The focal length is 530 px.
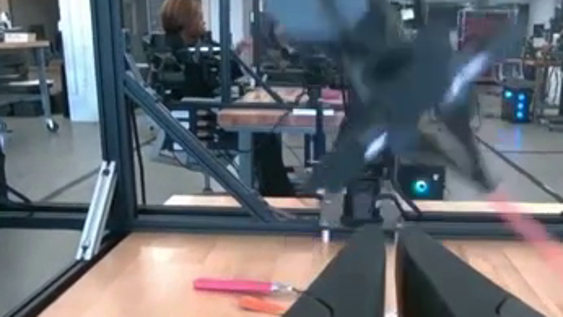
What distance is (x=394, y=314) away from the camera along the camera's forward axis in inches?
21.38

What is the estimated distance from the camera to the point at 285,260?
693mm

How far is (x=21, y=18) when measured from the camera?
4616 millimetres

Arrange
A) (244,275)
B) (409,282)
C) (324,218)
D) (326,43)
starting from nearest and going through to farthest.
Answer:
(409,282) < (326,43) < (244,275) < (324,218)

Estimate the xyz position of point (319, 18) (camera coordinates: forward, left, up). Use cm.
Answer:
(31.3, -2.3, 8.3)

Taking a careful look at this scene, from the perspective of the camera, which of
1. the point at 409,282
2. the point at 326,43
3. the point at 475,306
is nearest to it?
the point at 475,306

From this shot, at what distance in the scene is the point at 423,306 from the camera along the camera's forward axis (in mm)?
81

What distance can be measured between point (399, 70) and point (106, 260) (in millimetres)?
509

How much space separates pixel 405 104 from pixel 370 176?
44.6cm

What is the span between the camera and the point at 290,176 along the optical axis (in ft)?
7.454

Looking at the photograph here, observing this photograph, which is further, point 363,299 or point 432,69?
point 432,69

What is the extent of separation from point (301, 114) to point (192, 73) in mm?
550

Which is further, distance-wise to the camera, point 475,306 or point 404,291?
point 404,291

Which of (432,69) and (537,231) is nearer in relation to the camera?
(432,69)

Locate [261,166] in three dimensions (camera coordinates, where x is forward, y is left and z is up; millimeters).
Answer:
(2243, 79, -35)

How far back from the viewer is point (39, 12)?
464.4 cm

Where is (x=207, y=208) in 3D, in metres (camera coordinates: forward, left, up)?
(0.852, 0.115, -0.080)

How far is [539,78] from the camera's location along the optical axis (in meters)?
4.522

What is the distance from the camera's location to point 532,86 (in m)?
4.532

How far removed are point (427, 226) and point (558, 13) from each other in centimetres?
450.0

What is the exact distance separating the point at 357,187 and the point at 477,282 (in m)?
0.707

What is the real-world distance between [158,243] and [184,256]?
0.063 meters

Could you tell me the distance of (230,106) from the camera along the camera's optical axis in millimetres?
2143
